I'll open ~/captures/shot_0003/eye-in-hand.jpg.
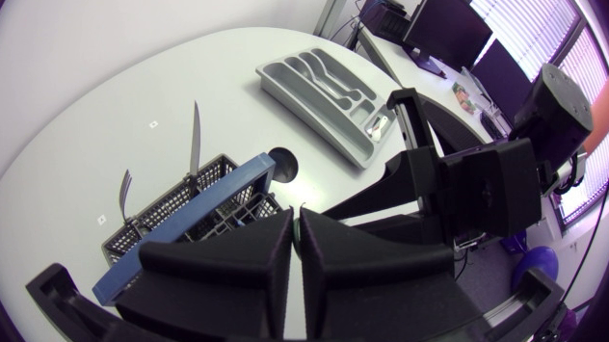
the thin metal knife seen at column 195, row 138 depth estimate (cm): 21.8
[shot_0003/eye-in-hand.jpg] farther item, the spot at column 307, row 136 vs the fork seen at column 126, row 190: spot at column 307, row 136
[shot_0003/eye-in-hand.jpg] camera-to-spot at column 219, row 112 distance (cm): 45.8
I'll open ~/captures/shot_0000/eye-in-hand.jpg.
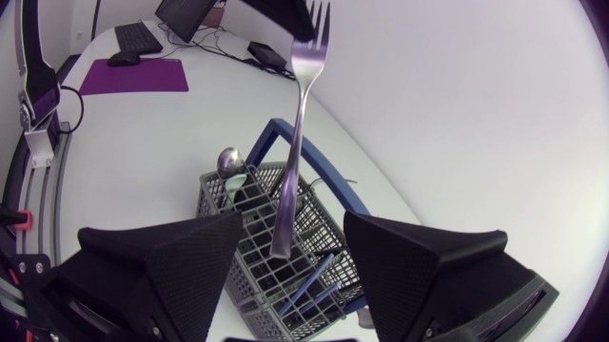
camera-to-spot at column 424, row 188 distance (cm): 62.8
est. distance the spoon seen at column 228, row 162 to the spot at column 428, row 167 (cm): 62.7
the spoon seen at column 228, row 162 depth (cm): 25.1
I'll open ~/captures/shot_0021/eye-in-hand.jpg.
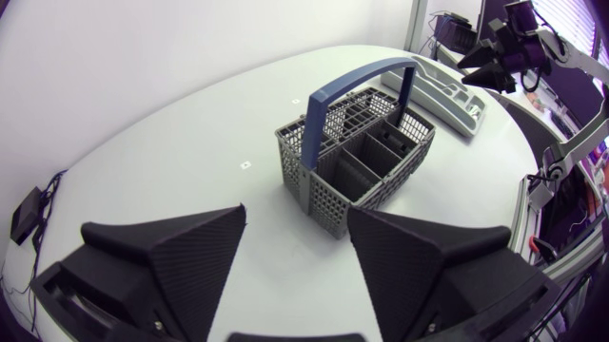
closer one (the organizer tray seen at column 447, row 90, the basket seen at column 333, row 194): basket
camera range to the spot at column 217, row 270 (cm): 7.3
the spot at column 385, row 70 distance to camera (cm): 22.0
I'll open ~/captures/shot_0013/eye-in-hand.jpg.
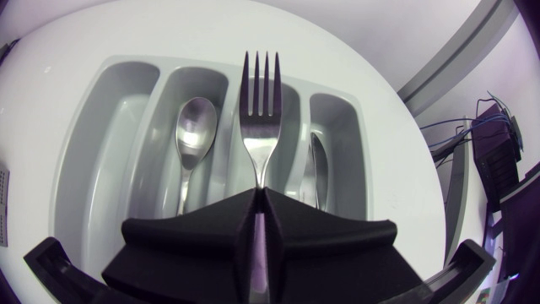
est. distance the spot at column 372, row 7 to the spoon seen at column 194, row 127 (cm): 51.0
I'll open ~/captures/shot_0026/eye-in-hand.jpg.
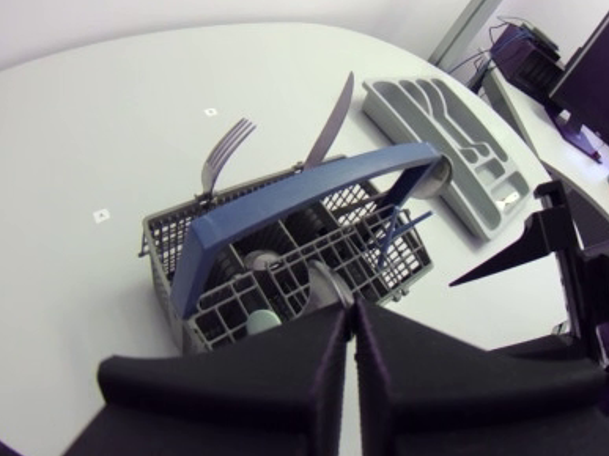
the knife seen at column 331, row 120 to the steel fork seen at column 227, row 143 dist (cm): 10.1
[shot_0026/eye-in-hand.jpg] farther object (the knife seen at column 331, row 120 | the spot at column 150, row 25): spot at column 150, row 25
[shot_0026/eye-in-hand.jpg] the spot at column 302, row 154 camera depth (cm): 52.1
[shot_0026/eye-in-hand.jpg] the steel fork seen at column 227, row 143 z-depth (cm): 26.1
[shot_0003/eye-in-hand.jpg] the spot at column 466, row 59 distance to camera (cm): 104.3
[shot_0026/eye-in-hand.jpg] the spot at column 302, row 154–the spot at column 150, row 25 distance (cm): 42.5
